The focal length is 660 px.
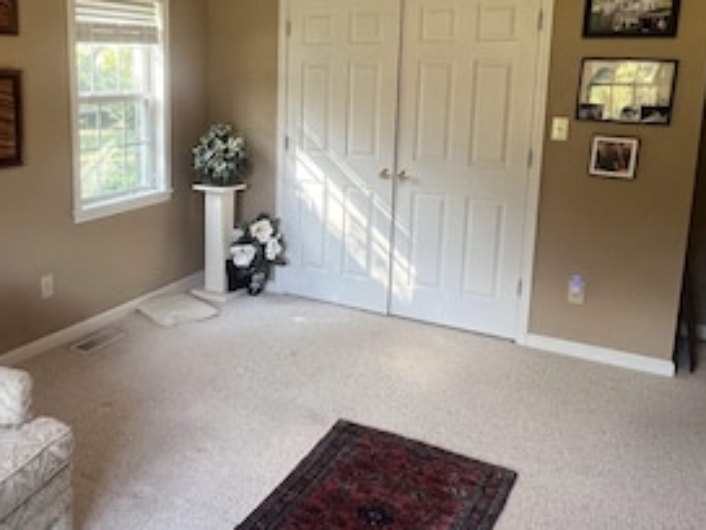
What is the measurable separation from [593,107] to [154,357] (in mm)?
2655

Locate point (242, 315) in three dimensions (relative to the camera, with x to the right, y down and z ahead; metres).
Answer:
(-0.74, 0.30, 4.20)

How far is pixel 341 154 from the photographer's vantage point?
4294 mm

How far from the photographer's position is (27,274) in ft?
10.7

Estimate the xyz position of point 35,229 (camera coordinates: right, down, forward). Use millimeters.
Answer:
(-1696, -188, 3247)

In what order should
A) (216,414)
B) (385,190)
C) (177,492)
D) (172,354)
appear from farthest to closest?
(385,190)
(172,354)
(216,414)
(177,492)

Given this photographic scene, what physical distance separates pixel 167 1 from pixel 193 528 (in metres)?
3.08

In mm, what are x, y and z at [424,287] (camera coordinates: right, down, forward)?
(389, 103, 4300)

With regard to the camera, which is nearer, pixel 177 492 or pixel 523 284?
pixel 177 492

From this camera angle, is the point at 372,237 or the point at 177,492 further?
the point at 372,237

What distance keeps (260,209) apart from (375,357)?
146 cm

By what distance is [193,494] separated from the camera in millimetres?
2476

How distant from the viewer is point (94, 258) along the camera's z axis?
3702mm

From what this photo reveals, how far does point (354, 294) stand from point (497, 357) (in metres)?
1.02

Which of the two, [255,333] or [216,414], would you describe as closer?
[216,414]

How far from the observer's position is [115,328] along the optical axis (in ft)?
12.5

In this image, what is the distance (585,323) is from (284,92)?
2.26 m

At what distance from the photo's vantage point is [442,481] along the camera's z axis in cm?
275

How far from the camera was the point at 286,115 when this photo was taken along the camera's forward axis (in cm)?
436

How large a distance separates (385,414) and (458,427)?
315 millimetres

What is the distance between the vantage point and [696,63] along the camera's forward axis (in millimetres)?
3393

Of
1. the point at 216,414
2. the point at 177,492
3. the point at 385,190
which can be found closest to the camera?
the point at 177,492

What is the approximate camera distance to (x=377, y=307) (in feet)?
14.6
